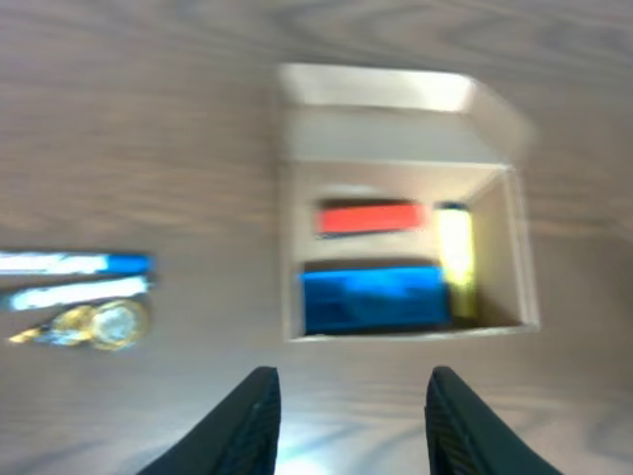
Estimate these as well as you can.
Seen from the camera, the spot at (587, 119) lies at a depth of 49 cm.
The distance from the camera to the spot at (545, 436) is 40 cm.
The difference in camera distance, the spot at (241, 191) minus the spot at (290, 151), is 8 cm.
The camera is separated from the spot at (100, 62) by 45 cm.
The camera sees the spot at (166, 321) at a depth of 40 cm.
